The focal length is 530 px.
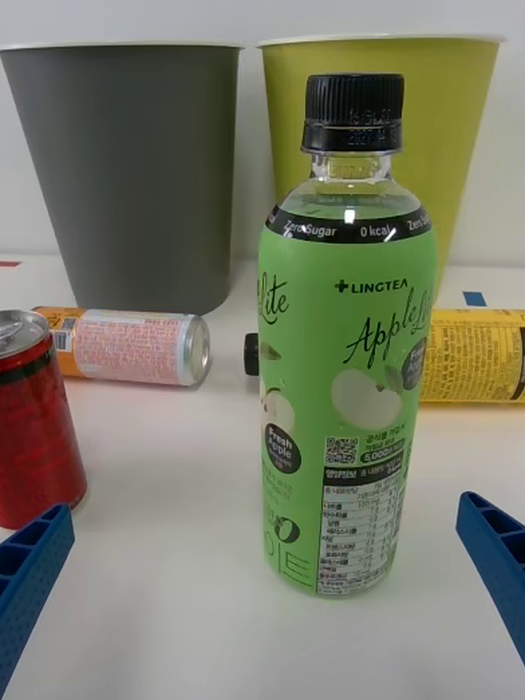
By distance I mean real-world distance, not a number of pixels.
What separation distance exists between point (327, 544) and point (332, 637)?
0.141 ft

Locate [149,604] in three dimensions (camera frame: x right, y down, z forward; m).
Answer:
(-0.051, 0.115, 0.234)

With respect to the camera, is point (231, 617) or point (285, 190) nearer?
point (231, 617)

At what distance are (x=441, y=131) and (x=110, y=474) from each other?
346 millimetres

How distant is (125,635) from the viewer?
221 mm

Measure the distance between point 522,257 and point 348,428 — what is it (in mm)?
516

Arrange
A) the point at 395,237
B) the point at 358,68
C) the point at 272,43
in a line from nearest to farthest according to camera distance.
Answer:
the point at 395,237, the point at 358,68, the point at 272,43

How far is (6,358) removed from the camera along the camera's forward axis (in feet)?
0.736

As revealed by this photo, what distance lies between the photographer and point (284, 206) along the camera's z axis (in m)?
0.172

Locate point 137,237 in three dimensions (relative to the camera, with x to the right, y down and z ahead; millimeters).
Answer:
(-105, -94, 441)

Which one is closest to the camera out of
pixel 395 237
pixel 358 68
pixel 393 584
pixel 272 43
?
pixel 395 237

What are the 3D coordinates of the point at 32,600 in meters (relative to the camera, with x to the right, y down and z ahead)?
(-0.053, 0.058, 0.119)

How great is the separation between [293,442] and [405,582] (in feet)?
0.338

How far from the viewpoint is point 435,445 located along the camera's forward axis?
1.078ft

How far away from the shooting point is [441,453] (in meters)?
0.322

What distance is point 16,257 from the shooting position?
67.6 centimetres

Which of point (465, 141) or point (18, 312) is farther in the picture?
point (465, 141)

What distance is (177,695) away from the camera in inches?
7.81

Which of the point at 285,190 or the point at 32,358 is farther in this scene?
the point at 285,190

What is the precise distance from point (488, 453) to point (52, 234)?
57.0 centimetres

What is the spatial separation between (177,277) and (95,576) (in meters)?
0.281

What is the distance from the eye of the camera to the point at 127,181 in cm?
41.5

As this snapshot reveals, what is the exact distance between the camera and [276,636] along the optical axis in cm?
21.9
